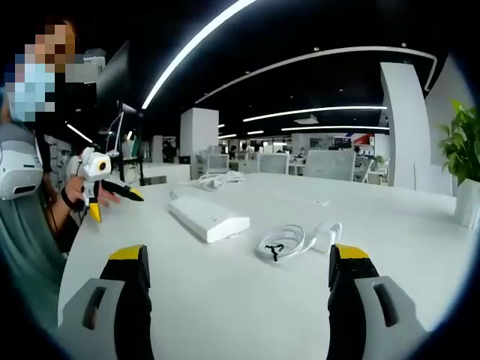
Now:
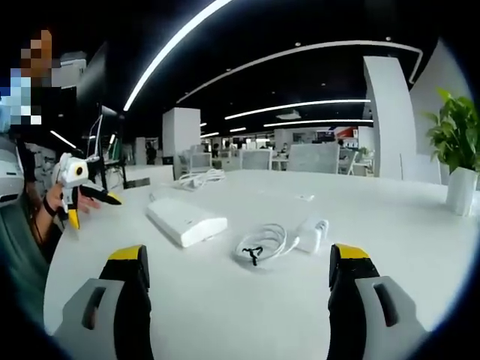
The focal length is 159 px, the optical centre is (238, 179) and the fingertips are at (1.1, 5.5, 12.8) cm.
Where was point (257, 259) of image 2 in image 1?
[278, 256]
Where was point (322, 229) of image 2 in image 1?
[336, 231]
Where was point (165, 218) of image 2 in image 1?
[189, 215]
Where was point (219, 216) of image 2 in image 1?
[242, 215]
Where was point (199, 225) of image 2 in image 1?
[224, 223]
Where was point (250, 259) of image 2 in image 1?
[271, 255]
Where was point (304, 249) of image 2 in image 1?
[319, 249]
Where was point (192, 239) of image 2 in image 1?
[216, 236]
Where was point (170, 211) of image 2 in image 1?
[193, 208]
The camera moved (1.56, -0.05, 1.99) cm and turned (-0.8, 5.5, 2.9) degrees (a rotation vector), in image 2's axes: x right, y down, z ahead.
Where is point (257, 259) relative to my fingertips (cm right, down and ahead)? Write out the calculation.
Match in image 1: (278, 256)
Lens distortion: too large to triangulate
Depth ≈ 16.7 cm
Right of the camera ≈ 2.2 cm
Down from the camera ≈ 9.3 cm
From the fingertips = (right, down, depth) − fingertips = (2.2, 9.3, 16.7) − (1.1, 5.5, 12.8) = (1.1, 3.8, 3.9) cm
Would the fingertips close on that exact spot? no
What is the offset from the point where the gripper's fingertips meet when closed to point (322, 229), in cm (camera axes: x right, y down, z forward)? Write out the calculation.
Match in image 1: (336, 231)
Lens distortion: too large to triangulate
Depth ≈ 18.3 cm
Right of the camera ≈ 11.1 cm
Down from the camera ≈ 6.6 cm
From the fingertips = (right, down, depth) − fingertips = (11.1, 6.6, 18.3) − (1.1, 5.5, 12.8) = (10.0, 1.1, 5.5) cm
Would the fingertips close on that exact spot? no
